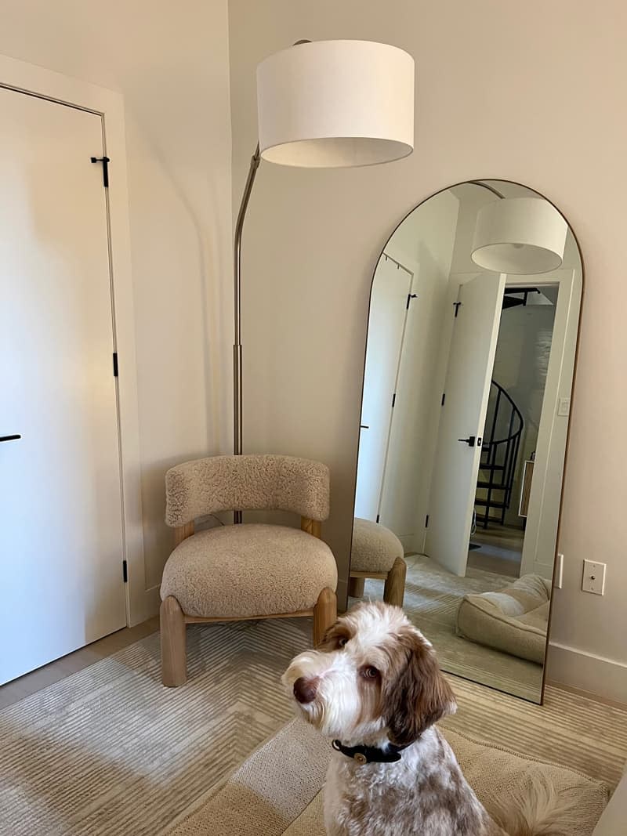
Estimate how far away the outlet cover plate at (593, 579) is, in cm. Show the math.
Edge pixels: (594, 561), (594, 594)
Actual span ≈ 12.4 cm
Span in pixels = 594 - 561 = 33 px
Focal length ≈ 590 px
Distance = focal length * actual span / span in pixels = 590 * 12.4 / 33 = 221.7 cm
